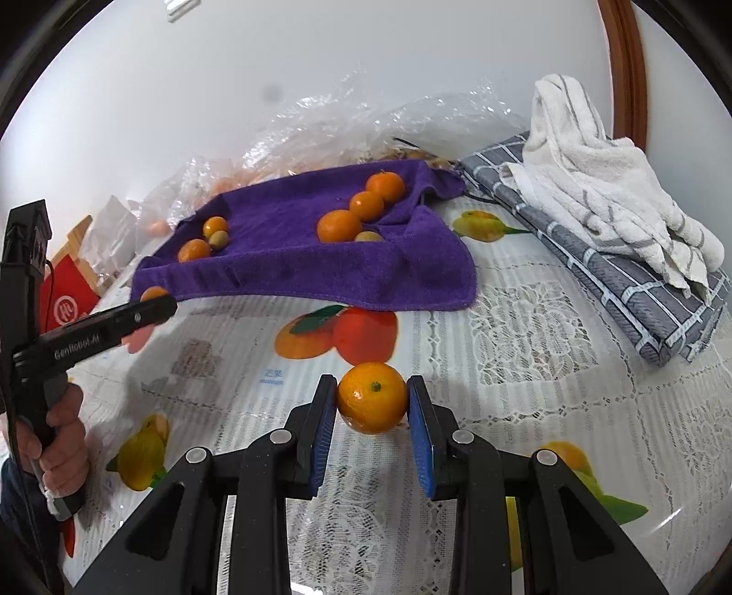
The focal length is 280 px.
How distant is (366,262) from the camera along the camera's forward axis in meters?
0.18

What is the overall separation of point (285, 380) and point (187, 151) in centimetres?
59.6

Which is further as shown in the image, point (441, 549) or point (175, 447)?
point (175, 447)

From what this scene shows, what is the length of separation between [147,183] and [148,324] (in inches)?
25.52

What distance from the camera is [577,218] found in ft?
0.56

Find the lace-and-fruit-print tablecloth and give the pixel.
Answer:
(526, 348)

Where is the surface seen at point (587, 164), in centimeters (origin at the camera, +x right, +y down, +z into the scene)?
(17.9, -12.2, 15.8)

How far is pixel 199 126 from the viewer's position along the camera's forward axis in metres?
0.40

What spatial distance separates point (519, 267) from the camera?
0.638 ft

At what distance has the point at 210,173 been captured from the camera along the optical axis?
39.7cm

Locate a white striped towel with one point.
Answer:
(604, 183)

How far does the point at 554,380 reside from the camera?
0.414 ft

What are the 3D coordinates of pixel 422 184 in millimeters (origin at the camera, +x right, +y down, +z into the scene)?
(49, -122, 247)

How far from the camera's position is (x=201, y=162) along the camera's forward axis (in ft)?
1.30

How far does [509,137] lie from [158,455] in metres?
0.49

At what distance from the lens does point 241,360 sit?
0.584 ft

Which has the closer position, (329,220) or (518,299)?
(518,299)

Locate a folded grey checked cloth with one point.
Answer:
[641,302]

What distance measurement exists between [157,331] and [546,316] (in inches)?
13.22

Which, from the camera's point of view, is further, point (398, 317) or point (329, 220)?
point (329, 220)
